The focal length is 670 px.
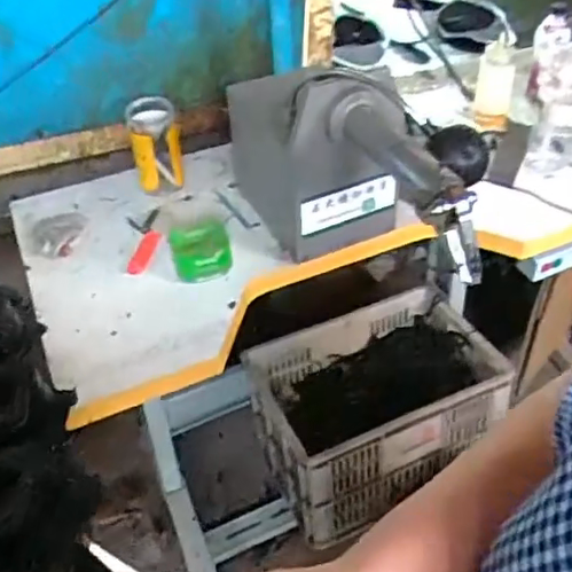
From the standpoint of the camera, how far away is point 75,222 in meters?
1.30

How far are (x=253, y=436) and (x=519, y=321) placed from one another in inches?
31.55

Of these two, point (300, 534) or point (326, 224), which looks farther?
point (300, 534)

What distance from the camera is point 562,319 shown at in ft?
6.32

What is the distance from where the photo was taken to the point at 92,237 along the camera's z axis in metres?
1.27

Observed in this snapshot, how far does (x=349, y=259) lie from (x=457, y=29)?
131.4 centimetres

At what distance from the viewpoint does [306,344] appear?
1.77 meters

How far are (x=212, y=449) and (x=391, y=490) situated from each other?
0.51m

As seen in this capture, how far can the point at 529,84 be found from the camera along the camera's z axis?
1.46 metres

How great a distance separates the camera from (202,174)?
142.6 cm

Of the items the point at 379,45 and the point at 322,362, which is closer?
the point at 322,362

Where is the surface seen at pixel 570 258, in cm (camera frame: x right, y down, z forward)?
(53.4, -5.2, 125.9)

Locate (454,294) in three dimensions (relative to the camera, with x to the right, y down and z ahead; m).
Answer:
(0.436, 0.020, 1.743)

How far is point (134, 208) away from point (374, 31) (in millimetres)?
1394

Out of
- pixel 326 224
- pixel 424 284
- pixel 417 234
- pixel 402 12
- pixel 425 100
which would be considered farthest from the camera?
pixel 402 12

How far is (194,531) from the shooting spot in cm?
167.4

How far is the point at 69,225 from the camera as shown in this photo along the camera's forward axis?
1294mm

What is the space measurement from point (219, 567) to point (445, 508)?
1.30 metres

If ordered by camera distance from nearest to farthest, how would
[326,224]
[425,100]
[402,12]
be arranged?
[326,224], [425,100], [402,12]

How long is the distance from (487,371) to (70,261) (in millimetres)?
1095

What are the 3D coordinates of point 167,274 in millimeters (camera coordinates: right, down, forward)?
(-209, -21, 1192)

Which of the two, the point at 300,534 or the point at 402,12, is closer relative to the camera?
the point at 300,534

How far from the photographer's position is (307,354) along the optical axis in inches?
70.39
